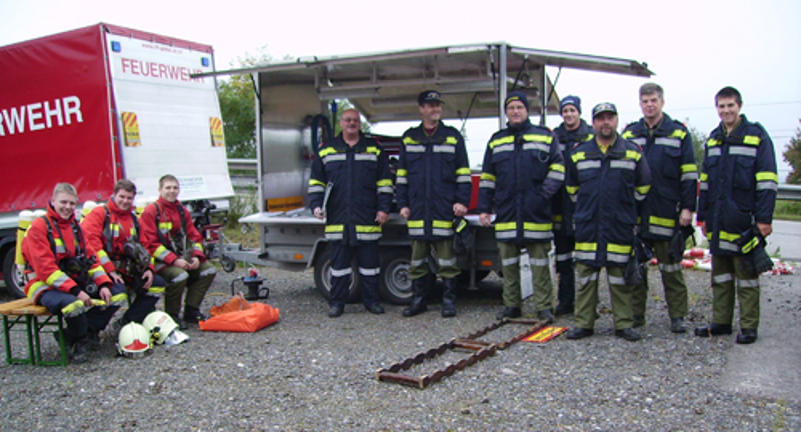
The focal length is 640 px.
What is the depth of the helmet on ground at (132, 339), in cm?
513.3
